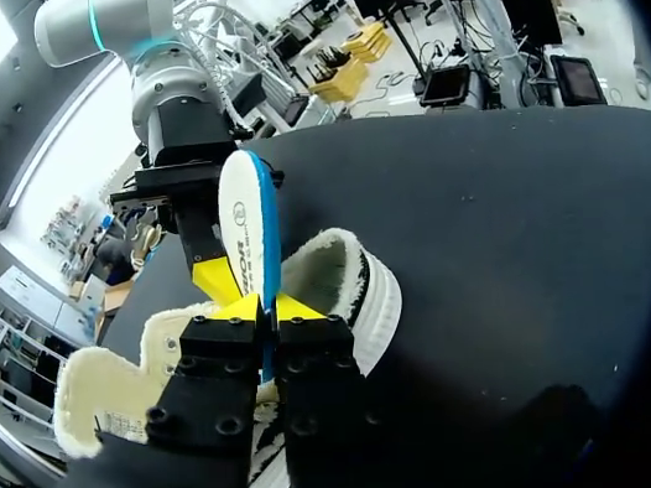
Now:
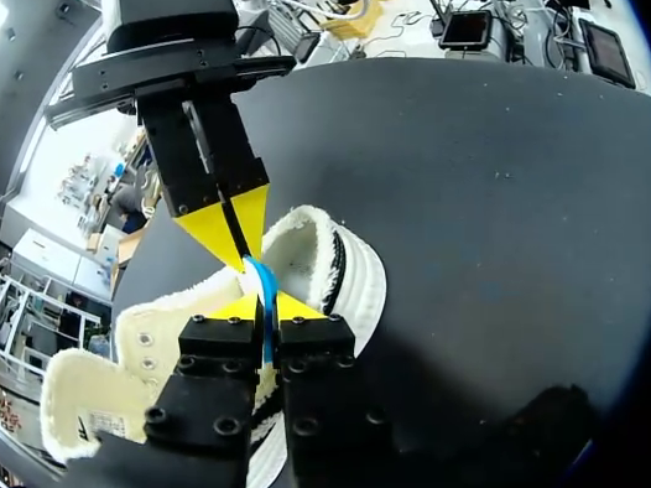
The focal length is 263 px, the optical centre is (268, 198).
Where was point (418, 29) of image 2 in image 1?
[401, 89]
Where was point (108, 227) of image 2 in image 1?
[92, 277]
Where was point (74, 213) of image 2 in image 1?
[59, 258]
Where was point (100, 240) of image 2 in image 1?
[84, 289]
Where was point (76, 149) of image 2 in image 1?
[65, 194]
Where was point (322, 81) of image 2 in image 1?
[316, 140]
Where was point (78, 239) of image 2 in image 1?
[61, 285]
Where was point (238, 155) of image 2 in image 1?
moved
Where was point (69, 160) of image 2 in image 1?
[58, 204]
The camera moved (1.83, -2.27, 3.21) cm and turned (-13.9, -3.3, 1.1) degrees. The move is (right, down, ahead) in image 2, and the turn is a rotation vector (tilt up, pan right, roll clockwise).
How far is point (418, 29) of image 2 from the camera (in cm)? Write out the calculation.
Same point in image 1: (401, 89)
Lens distortion: too large to triangulate
Depth by eye ≈ 129.9 cm
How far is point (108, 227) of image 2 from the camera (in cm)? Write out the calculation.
Same point in image 1: (92, 277)
Lens distortion: too large to triangulate
Depth by eye ≈ 331.4 cm
